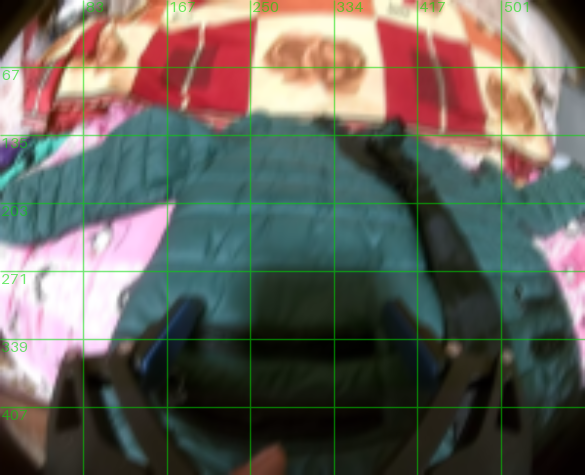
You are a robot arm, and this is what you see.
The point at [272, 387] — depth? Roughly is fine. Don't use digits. Ninety millimetres.
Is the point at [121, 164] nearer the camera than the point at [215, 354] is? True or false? False.
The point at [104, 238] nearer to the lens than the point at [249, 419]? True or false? False.
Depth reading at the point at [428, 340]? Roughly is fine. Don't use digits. Sixty-eight millimetres.
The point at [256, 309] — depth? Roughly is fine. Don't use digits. One hundred seventeen millimetres.
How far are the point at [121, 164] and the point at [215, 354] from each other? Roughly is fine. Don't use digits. Two hundred forty-three millimetres.
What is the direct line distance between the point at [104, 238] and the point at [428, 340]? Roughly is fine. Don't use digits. Two hundred seventy-one millimetres.
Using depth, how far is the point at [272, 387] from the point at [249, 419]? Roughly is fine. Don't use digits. Twenty millimetres.
